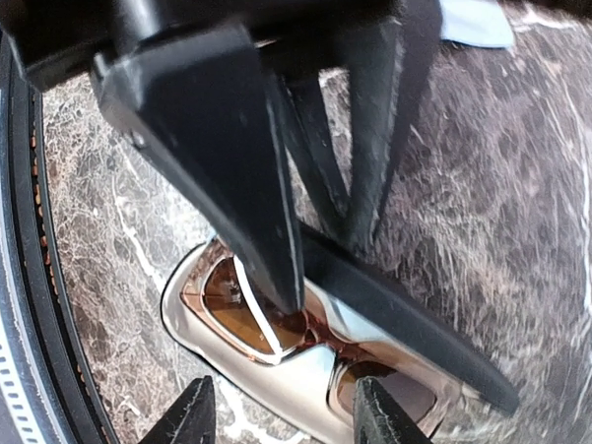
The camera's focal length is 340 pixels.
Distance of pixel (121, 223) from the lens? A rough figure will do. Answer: ~188 mm
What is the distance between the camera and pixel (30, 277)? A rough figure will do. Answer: ~194 mm
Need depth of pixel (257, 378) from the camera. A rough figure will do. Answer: ~145 mm
